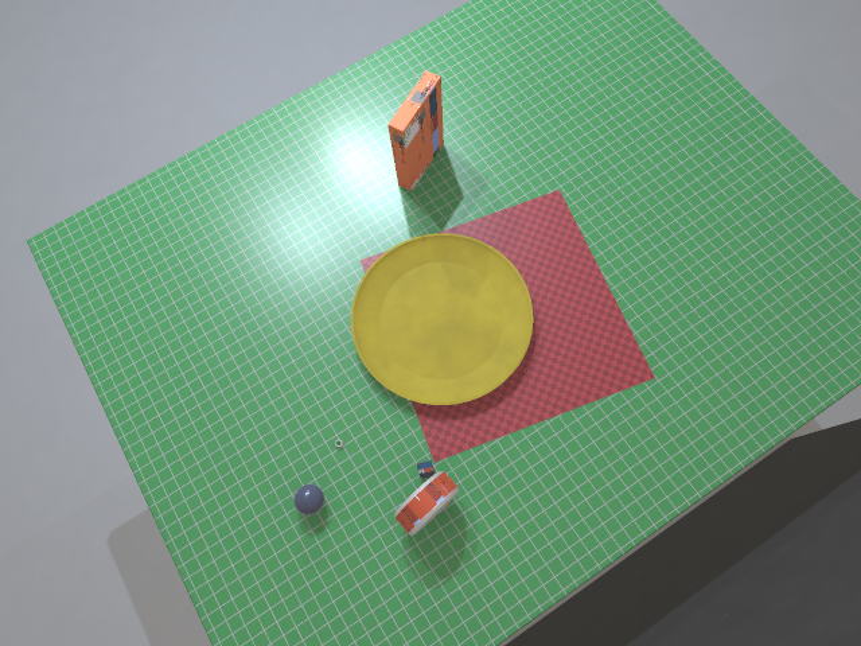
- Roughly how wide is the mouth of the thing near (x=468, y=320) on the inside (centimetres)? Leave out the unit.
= 25.6
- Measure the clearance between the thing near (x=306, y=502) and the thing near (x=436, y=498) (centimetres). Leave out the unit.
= 9.9
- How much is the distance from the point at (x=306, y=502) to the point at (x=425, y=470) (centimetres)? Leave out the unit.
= 16.0
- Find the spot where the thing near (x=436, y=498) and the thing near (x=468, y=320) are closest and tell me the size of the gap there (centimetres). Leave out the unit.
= 9.2
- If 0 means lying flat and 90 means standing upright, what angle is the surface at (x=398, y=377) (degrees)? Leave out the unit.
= 21
